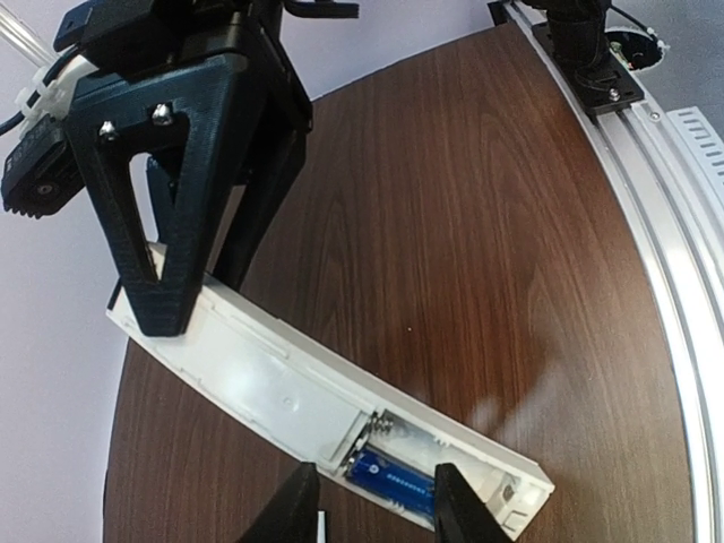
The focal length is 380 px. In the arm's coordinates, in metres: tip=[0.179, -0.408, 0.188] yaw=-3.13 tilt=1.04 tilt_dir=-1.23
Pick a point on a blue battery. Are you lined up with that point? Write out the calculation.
Blue battery: at (378, 474)
Where the gripper would land, going straight down: (379, 480)
Gap right in the image ≈ 0.000 m
Gap up in the image ≈ 0.002 m
Image right, in the arm's axes = (cos(yaw), sin(yaw)) = (cos(-3.13), sin(-3.13)) = (-1.000, -0.012)
Image up, in the arm's axes = (-sin(yaw), cos(yaw)) = (0.012, -1.000)
Move = gap right × image right + gap up × image up = 0.000 × (-1.000, -0.012) + 0.002 × (0.012, -1.000) = (0.000, -0.002) m
Target = tip + move = (0.179, -0.408) + (0.000, -0.002) = (0.179, -0.410) m
Length of the move = √(0.000² + (-0.002)²) = 0.002 m
Lined up (within 0.02 m)? 0.002 < 0.02, so yes
